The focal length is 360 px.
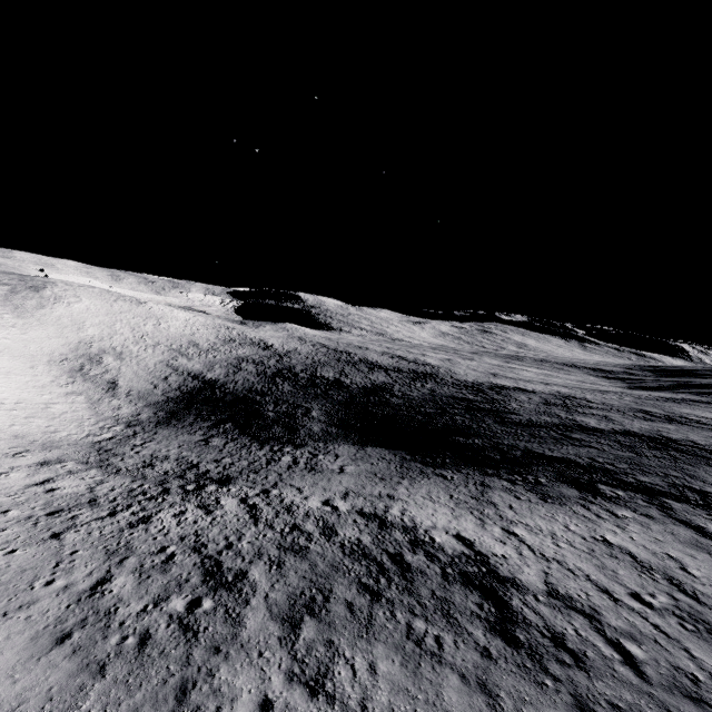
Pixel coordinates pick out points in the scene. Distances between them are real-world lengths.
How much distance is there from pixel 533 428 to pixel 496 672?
115 ft

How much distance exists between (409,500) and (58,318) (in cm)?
7868

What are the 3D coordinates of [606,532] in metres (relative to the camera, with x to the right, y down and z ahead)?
(12.45, 8.75, 17.67)

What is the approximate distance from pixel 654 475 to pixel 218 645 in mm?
30569

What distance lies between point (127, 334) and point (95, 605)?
77615 millimetres

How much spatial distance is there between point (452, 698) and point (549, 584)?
6941 mm

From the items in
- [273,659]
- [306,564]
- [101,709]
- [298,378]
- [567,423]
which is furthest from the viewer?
[298,378]

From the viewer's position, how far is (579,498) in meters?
22.1

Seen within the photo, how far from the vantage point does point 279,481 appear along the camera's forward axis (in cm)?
2642

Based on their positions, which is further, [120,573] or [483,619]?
[120,573]

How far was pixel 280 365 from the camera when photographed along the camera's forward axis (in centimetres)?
7925

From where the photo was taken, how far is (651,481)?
25031 mm

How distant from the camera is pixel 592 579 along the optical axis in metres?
13.6

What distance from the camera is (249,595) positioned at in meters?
11.8

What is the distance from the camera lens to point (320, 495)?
75.8 ft

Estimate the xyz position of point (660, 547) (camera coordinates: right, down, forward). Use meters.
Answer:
(13.81, 8.71, 16.16)

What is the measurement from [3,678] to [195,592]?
184 inches

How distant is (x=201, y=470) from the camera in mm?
29109

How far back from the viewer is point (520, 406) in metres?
51.8

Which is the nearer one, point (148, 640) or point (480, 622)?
point (148, 640)

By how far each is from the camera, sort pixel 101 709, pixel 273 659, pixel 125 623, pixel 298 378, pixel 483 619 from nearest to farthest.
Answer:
pixel 101 709 → pixel 273 659 → pixel 125 623 → pixel 483 619 → pixel 298 378

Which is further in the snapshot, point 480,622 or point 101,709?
point 480,622

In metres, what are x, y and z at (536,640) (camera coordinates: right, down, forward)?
(5.22, 8.22, 10.29)
